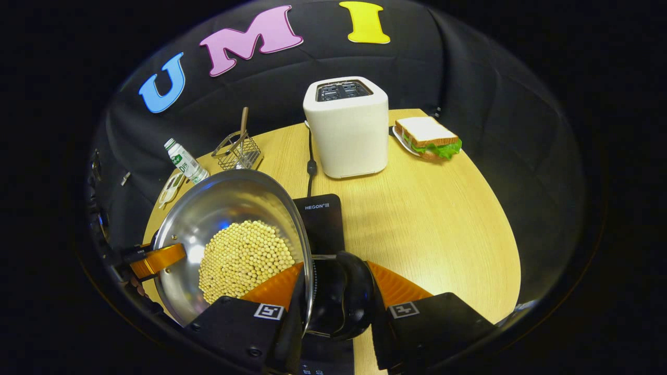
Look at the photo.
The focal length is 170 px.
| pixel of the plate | <405, 145> |
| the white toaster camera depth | 8.6 inches. |
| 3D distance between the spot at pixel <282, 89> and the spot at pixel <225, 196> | 21.2 inches. |
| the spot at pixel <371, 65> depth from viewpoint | 17.8 inches. |
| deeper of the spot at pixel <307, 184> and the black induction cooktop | The spot at pixel <307, 184>. |
